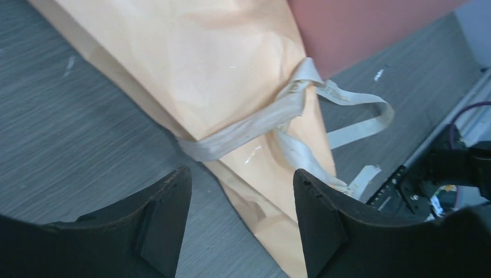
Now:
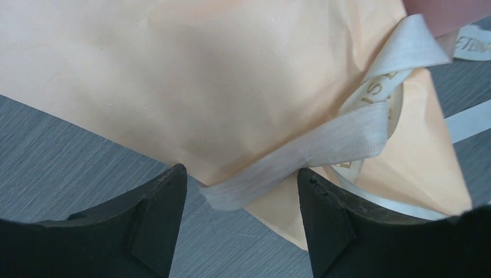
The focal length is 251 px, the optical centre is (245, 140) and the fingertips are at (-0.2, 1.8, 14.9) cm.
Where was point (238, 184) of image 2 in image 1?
[220, 139]
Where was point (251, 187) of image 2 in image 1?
[229, 142]
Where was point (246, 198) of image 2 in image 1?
[224, 150]
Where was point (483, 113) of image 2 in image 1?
[340, 135]
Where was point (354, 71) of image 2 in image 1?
[283, 79]
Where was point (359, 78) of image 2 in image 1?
[285, 83]
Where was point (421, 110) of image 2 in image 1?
[312, 106]
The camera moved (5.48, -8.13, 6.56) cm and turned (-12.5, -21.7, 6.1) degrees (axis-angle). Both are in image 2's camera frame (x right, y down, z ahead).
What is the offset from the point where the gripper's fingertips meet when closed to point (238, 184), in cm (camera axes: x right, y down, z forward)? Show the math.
Match in image 1: (220, 139)
Lens distortion: small
Corrected for the turn = (220, 139) rotated by (12.5, 21.7, -6.1) degrees = (315, 79)
Parallax in y = 79 - 184 = -105 px
Pixels from centre = 79 - 140 = -61 px
Depth = (focal length * move down - pixels from centre * move ahead) / parallax = (251 * (-8.13) - (-61) * 6.56) / (-105) = (-2040.63 - (-400.16)) / (-105) = -1640.47 / (-105) = 15.6 cm
Right of the camera = (x - centre x) * depth / focal length = (238 - 245) * 15.6 / 251 = -0.4 cm
Down from the camera = (y - centre y) * depth / focal length = (184 - 140) * 15.6 / 251 = 2.7 cm
From the fingertips = (right, down, depth) - fingertips = (-0.4, 2.7, 15.6) - (-0.2, 1.8, 14.9) = (-0.2, 0.9, 0.7) cm
Would closing now pinch that exact spot? maybe
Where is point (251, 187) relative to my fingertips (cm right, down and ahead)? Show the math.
Match in image 1: (229, 142)
Lens distortion: small
Corrected for the turn = (229, 142) rotated by (12.5, 21.7, -6.1) degrees = (325, 81)
Parallax in y = 81 - 187 = -106 px
Pixels from centre = 81 - 140 = -59 px
Depth = (focal length * move down - pixels from centre * move ahead) / parallax = (251 * (-8.13) - (-59) * 6.56) / (-106) = (-2040.63 - (-387.04)) / (-106) = -1653.59 / (-106) = 15.6 cm
Right of the camera = (x - centre x) * depth / focal length = (251 - 245) * 15.6 / 251 = 0.4 cm
Down from the camera = (y - centre y) * depth / focal length = (187 - 140) * 15.6 / 251 = 2.9 cm
From the fingertips = (right, down, depth) - fingertips = (0.4, 2.9, 15.6) - (-0.2, 1.8, 14.9) = (0.6, 1.1, 0.7) cm
Would closing now pinch that exact spot? maybe
